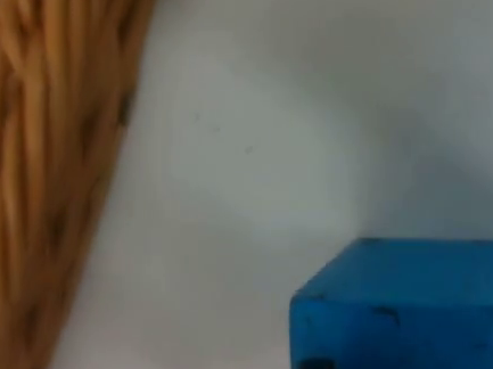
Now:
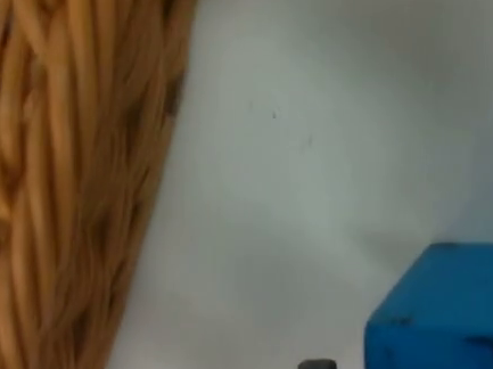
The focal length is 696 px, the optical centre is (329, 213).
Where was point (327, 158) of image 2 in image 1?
[264, 161]
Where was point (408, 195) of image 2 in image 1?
[337, 195]
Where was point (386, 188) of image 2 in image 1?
[317, 189]
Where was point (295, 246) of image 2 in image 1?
[234, 241]
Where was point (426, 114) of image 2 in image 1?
[353, 123]
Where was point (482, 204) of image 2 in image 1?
[401, 204]
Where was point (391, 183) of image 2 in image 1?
[322, 185]
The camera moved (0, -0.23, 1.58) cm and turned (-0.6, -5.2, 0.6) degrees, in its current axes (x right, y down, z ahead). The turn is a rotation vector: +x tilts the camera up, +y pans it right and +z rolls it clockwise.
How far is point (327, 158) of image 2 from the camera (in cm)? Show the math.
Same point in image 1: (264, 161)
Lens distortion: small
Corrected for the turn = (264, 161) rotated by (0.6, 5.2, -0.6) degrees = (327, 154)
Shift in y = 154 - 158 = -4 px, too small to triangulate
Depth ≈ 14.9 cm
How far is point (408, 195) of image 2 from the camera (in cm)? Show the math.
Same point in image 1: (337, 195)
Lens distortion: small
Corrected for the turn = (337, 195) rotated by (0.6, 5.2, -0.6) degrees = (400, 187)
Shift in x = 400 - 408 = -8 px, too small to triangulate
Depth ≈ 14.5 cm
